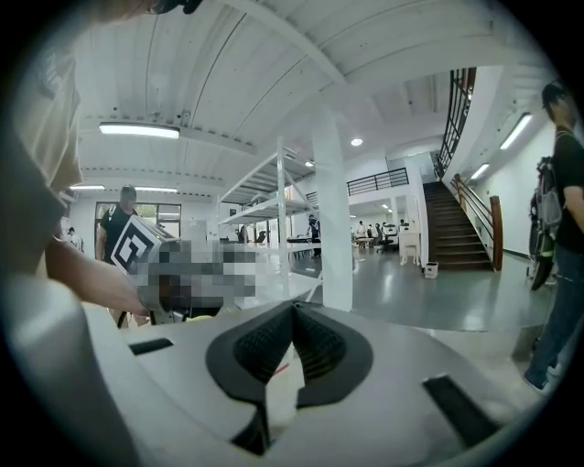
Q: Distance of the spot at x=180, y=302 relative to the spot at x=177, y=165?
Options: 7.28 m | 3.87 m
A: 3.87 m
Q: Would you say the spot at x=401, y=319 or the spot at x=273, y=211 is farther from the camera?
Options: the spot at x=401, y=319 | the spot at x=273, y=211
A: the spot at x=273, y=211
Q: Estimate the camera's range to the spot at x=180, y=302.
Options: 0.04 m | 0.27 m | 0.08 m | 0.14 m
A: 0.14 m
